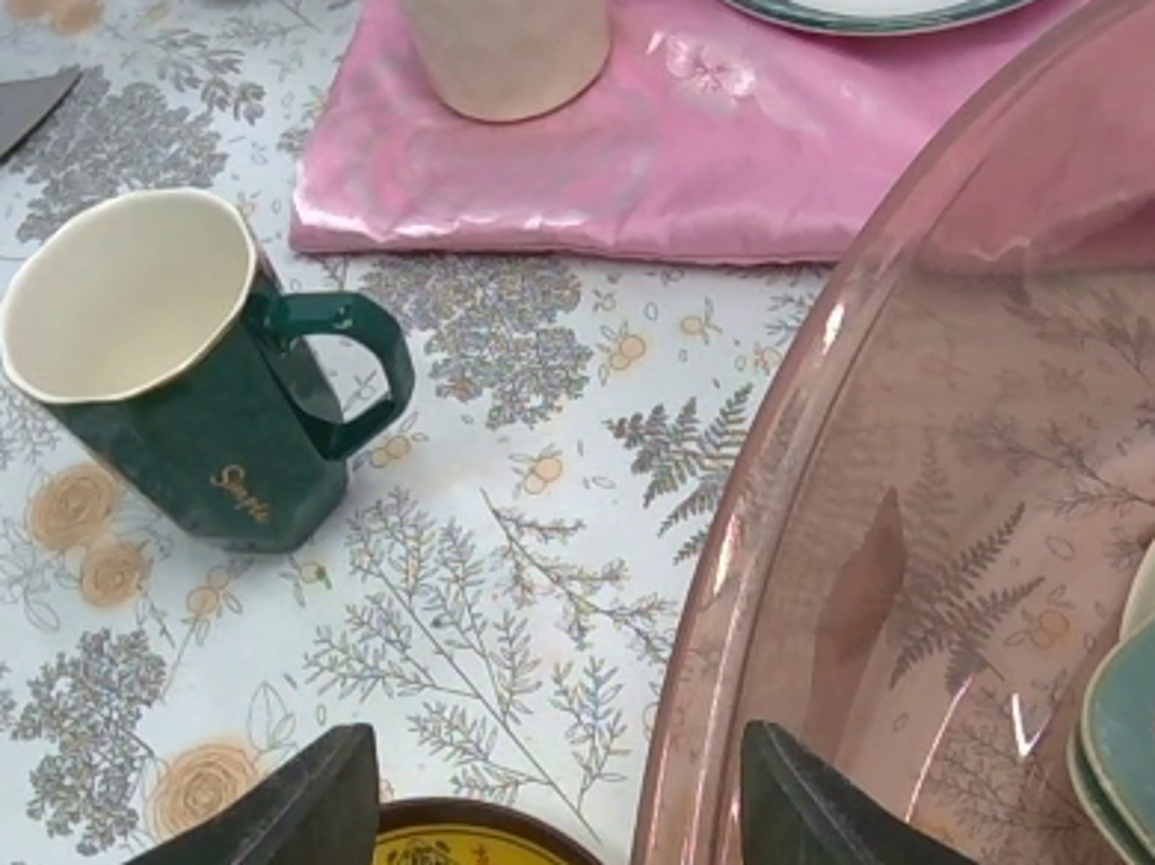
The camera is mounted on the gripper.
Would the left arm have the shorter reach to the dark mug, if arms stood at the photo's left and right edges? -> yes
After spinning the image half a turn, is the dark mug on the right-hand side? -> yes
